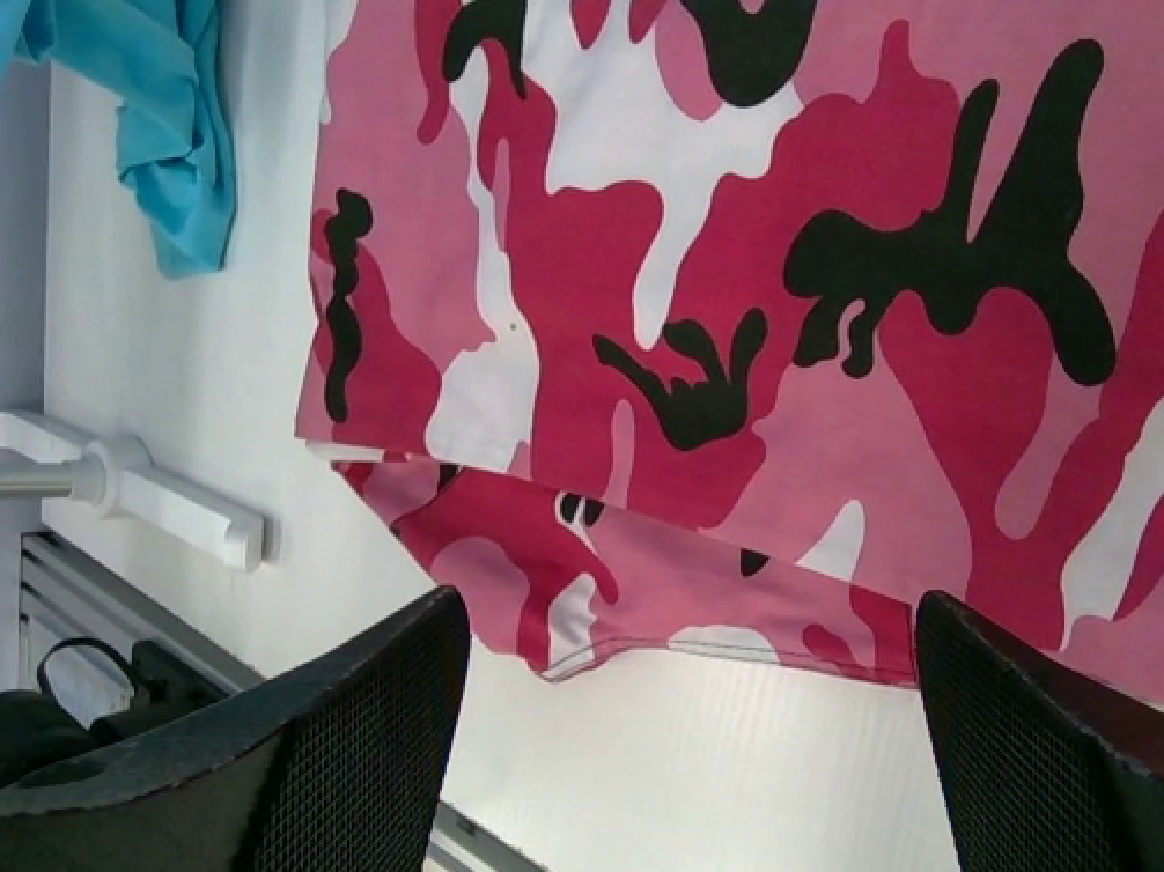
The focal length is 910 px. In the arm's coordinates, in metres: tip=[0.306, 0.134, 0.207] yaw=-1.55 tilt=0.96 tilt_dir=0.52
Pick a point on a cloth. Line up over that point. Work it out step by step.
Cloth: at (1012, 297)
Going straight down, the gripper lands at: (987, 524)
Gap right in the picture ~ 0.007 m
Gap up in the picture ~ 0.069 m
Picture right, in the arm's axes = (cos(yaw), sin(yaw)) = (cos(-1.55), sin(-1.55)) = (0.021, -1.000)
Picture up, in the arm's axes = (-sin(yaw), cos(yaw)) = (1.000, 0.021)
Move = gap right * picture right + gap up * picture up = 0.007 * (0.021, -1.000) + 0.069 * (1.000, 0.021) = (0.069, -0.006) m
New position = tip + move = (0.306, 0.134) + (0.069, -0.006) = (0.375, 0.128) m
Length of the move = sqrt(0.069**2 + (-0.006)**2) = 0.069 m
Already lined up (within 0.02 m)? 0.069 >= 0.02, so no
